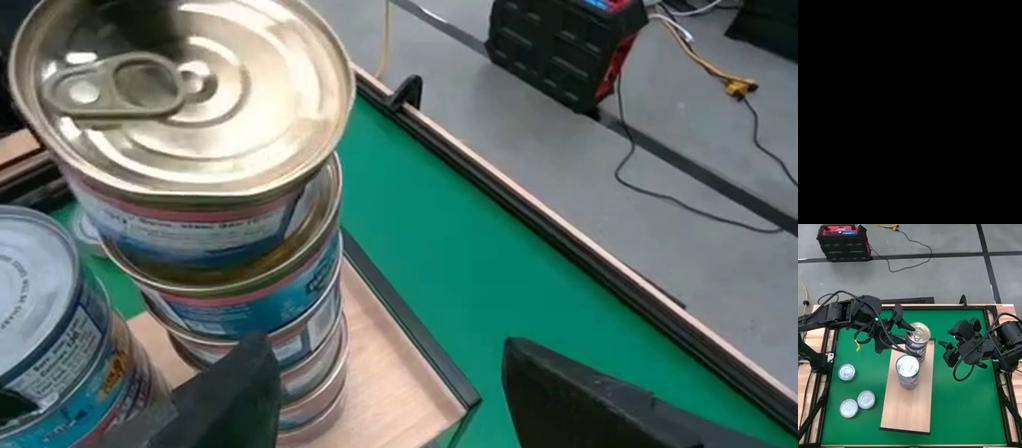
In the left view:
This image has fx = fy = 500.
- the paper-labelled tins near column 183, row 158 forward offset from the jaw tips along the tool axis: 3.1 cm
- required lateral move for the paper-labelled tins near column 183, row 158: left
